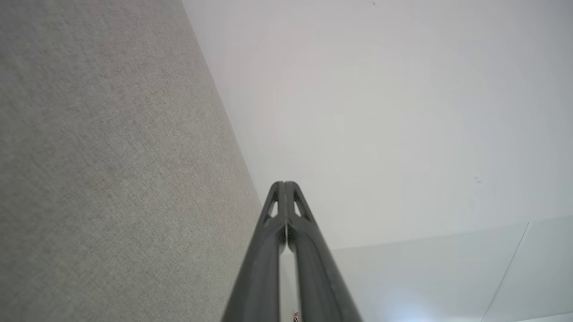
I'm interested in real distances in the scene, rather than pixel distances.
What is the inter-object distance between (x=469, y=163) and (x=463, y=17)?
35.6 centimetres

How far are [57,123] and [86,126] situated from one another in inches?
0.71

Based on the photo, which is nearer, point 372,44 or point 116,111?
point 116,111

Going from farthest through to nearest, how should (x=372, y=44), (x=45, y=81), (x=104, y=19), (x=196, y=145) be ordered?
(x=372, y=44) > (x=196, y=145) > (x=104, y=19) > (x=45, y=81)

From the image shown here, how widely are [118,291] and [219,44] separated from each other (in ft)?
1.602

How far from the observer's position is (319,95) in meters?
0.531

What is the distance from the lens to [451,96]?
1.563ft

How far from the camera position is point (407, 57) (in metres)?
0.454

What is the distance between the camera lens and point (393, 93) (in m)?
0.499

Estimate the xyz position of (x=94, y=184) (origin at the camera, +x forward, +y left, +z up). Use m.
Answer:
(0.147, 0.130, -0.021)

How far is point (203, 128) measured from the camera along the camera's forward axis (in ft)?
0.990

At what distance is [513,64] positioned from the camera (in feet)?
1.362

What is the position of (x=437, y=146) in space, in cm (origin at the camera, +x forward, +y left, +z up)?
(54.5, -38.8, 1.9)

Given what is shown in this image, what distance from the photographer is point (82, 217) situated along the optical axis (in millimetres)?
136

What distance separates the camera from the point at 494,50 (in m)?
0.410

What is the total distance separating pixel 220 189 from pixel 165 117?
0.122 metres

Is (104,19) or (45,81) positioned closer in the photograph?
(45,81)

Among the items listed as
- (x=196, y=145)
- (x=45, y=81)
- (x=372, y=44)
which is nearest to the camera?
(x=45, y=81)

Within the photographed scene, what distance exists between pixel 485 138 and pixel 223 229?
625 mm

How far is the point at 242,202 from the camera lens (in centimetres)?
36.5

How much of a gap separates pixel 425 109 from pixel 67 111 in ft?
1.974

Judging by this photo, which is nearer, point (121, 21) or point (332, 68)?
point (121, 21)

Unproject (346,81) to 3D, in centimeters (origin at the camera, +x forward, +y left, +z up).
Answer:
(50.5, -14.3, 17.0)
